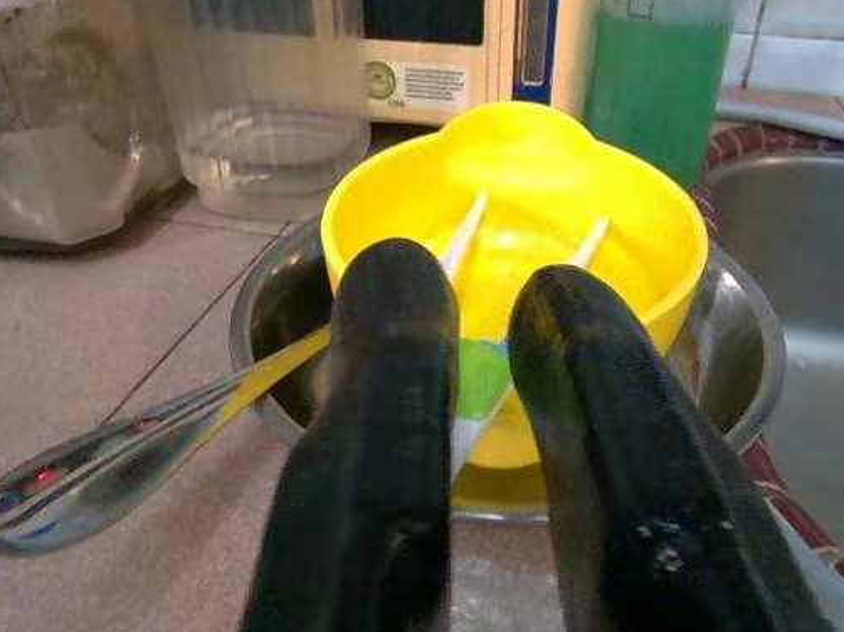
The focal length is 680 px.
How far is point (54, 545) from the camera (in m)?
0.120
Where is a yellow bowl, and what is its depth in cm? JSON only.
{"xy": [548, 179], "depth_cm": 23.9}
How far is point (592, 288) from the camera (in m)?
0.092
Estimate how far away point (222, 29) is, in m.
0.279
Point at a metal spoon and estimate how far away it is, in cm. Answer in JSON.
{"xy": [74, 489], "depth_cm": 12.7}
